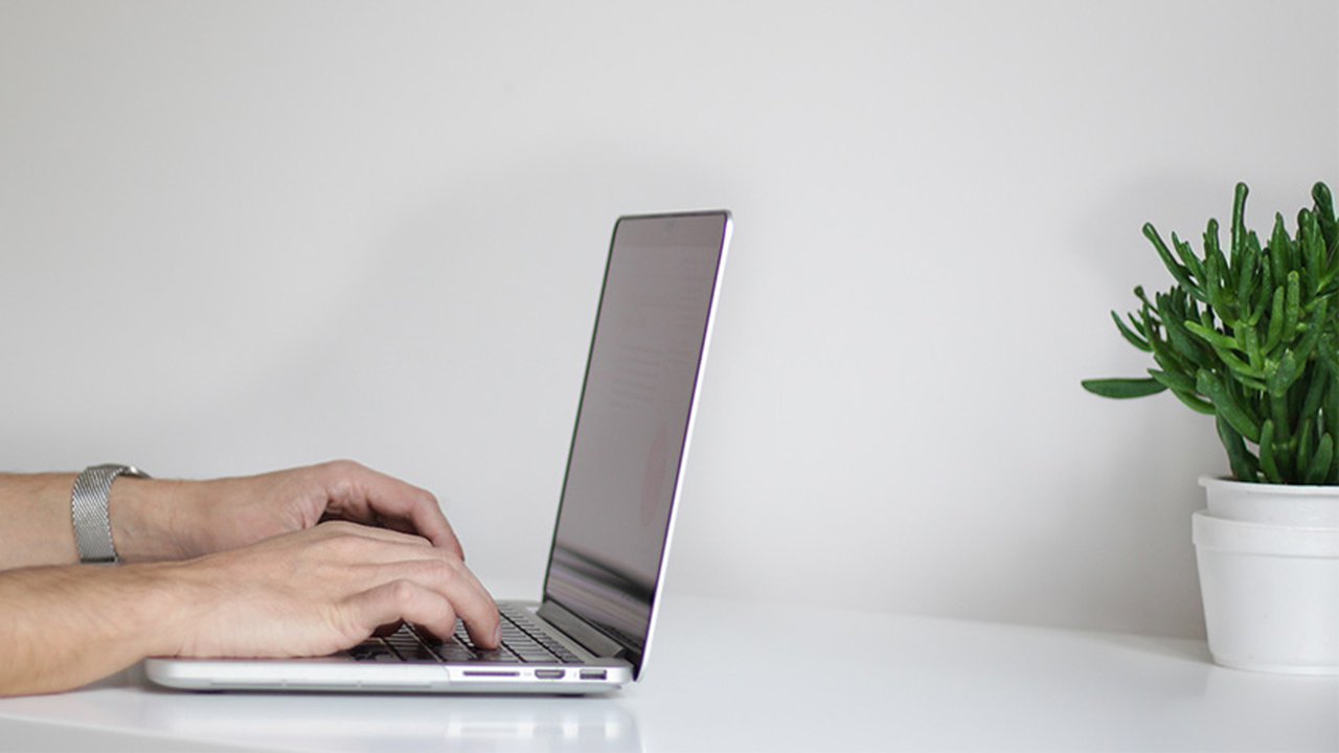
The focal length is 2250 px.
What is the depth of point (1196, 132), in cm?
115.9
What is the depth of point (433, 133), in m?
1.328
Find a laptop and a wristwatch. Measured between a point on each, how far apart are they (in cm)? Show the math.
Laptop: pixel (591, 500), depth ≈ 108.9 cm
Wristwatch: pixel (96, 510), depth ≈ 115.3 cm
Difference across the image ≈ 25.6 cm
Depth difference = 115.3 - 108.9 = 6.4 cm
Straight-line distance = √(difference across the image² + depth difference²) = √(25.6² + 6.4²) = 26.4 cm
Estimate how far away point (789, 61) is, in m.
1.241
